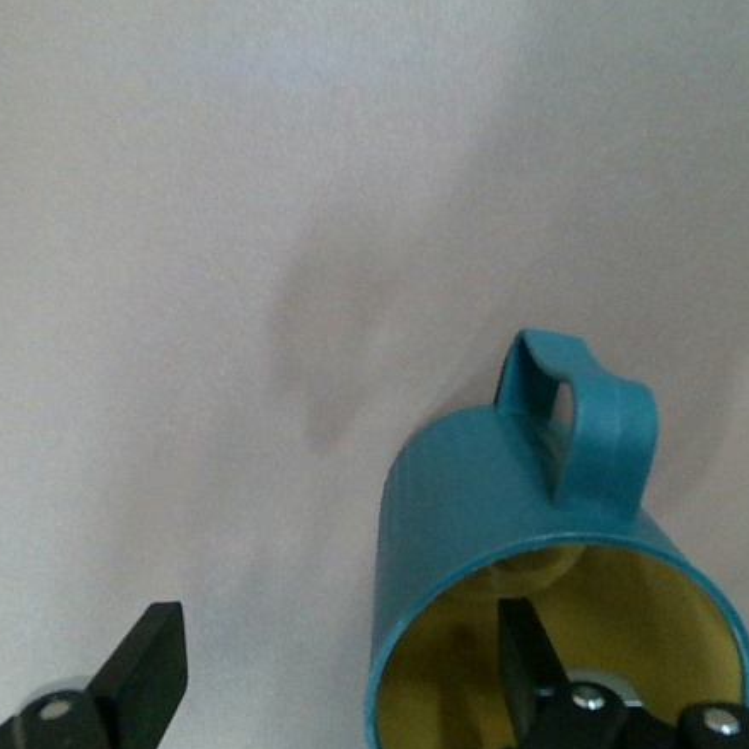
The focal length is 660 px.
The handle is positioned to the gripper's right.
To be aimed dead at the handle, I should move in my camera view up.
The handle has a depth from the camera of 12.5 centimetres.
